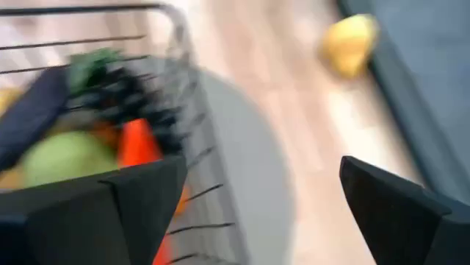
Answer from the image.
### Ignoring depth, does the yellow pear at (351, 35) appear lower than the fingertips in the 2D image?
No.

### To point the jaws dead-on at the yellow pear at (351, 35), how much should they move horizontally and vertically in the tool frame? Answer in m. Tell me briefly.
The gripper should go 0.167 metres right and 0.068 metres up.

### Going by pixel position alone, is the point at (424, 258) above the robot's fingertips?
No.

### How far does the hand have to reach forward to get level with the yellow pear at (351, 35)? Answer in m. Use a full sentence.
Moving straight along its axis, the tool tip reaches the level of the yellow pear at (351, 35) after 0.289 metres.

